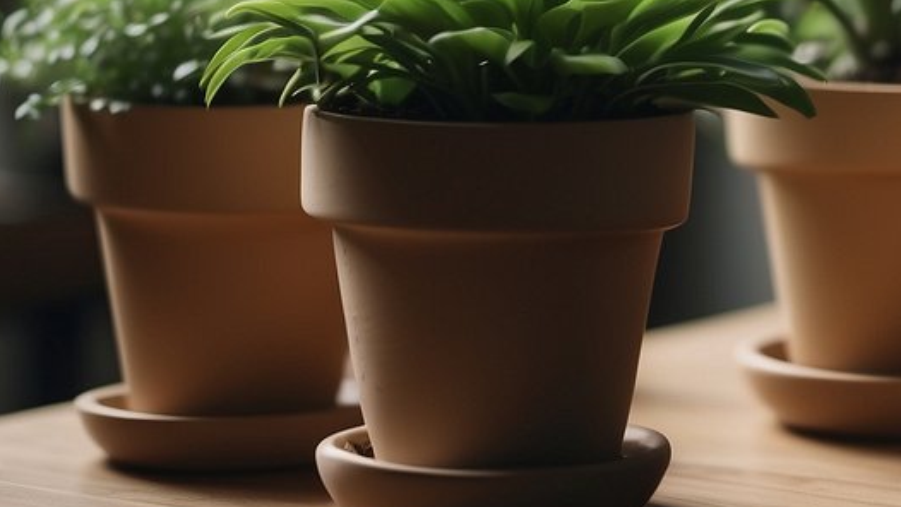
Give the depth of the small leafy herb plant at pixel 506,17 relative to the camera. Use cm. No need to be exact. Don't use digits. One hundred nine centimetres
